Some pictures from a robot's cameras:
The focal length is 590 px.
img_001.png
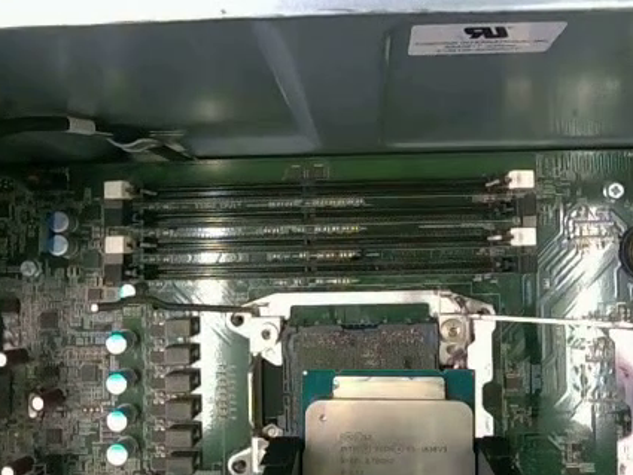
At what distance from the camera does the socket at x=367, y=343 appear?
Around 0.223 metres.
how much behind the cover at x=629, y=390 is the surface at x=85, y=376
Around 0.060 metres.
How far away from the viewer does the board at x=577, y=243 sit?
Around 0.222 metres.
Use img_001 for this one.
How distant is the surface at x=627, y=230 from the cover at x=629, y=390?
Around 0.072 metres.
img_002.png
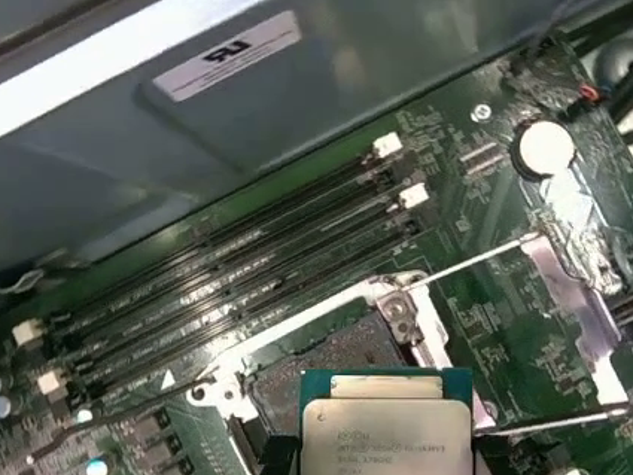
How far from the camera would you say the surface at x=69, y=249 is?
Around 0.217 metres.
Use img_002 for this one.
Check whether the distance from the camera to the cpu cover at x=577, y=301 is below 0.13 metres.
No.
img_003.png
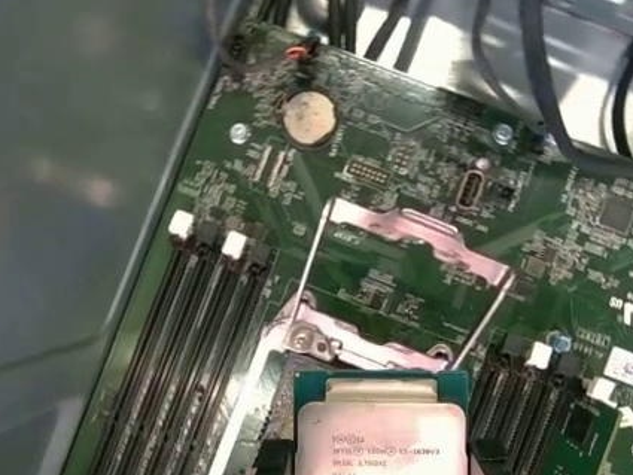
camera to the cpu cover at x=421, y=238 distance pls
Around 0.223 metres.
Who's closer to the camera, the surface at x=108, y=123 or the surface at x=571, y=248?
The surface at x=108, y=123.
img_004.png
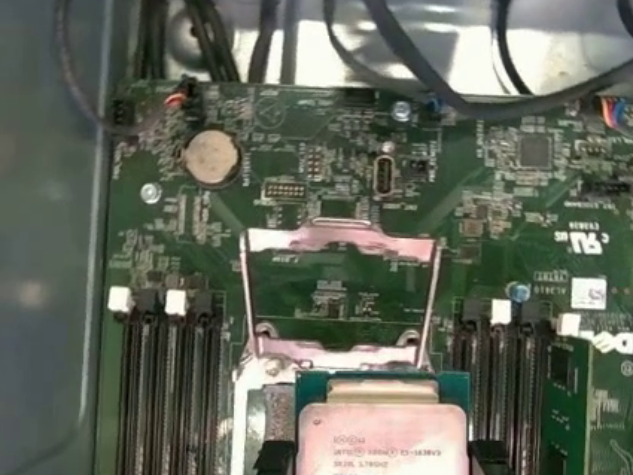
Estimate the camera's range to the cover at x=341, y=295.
Around 0.225 metres.
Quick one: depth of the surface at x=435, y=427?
Around 0.150 metres.
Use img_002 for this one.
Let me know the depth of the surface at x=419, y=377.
Around 0.154 metres.
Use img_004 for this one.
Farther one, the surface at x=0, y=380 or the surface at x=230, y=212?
The surface at x=230, y=212.
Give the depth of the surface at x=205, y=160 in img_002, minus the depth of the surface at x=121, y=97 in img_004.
-0.050 metres.
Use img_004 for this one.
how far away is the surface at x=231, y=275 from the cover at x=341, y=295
Around 0.043 metres.
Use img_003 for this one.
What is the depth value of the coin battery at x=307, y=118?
Around 0.223 metres.
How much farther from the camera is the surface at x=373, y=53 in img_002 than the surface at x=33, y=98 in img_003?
0.026 metres.
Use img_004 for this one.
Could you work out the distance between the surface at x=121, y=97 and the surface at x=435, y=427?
Around 0.165 metres.
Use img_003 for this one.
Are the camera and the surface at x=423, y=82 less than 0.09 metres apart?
No.
